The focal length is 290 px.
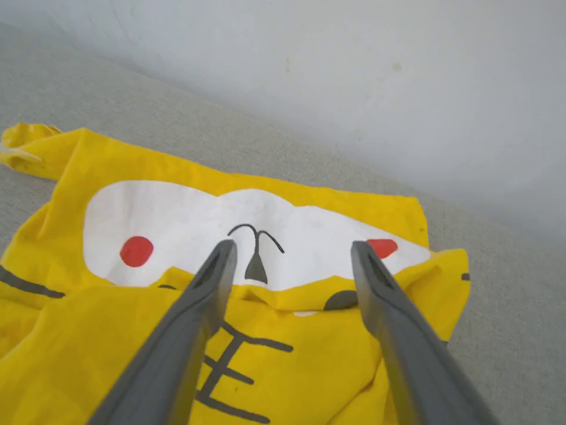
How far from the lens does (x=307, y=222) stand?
229 millimetres

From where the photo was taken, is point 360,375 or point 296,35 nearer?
point 360,375

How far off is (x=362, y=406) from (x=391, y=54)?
310 millimetres

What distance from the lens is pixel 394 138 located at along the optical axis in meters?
0.369

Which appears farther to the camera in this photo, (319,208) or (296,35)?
(296,35)

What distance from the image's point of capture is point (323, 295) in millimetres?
194

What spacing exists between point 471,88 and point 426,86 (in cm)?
4.4

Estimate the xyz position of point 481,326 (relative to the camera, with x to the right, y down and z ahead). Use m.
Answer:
(0.151, 0.087, 0.214)

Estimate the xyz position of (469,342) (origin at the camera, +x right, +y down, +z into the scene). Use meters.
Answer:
(0.136, 0.095, 0.205)

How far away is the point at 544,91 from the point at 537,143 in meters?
0.063

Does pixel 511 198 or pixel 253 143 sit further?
pixel 511 198

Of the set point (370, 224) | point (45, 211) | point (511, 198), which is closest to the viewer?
point (45, 211)

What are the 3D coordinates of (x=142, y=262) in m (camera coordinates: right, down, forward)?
(-0.094, 0.033, 0.197)

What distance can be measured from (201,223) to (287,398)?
0.125 metres

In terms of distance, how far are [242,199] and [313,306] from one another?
96mm

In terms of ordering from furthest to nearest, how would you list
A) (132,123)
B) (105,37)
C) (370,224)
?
(105,37) → (132,123) → (370,224)

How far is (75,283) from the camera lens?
18.2 cm

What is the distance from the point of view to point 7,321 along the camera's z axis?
161 mm

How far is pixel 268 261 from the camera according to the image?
0.206m

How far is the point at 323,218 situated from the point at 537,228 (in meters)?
0.354

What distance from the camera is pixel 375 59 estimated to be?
303 millimetres

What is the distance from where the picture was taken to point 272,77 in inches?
14.76

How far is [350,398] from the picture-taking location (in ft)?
0.542
